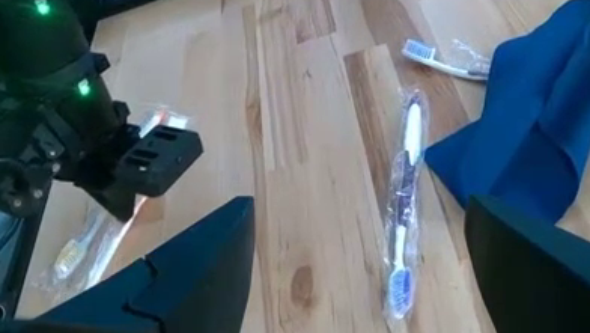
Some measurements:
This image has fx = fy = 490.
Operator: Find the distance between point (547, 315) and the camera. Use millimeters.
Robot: 74 millimeters.
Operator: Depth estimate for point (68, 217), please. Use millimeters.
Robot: 473 millimeters.
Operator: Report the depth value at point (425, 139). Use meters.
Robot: 0.388 meters.
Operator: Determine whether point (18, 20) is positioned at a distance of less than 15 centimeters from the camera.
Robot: No.
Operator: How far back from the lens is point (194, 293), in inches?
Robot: 2.7 inches.
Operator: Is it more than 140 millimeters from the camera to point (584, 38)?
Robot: Yes.
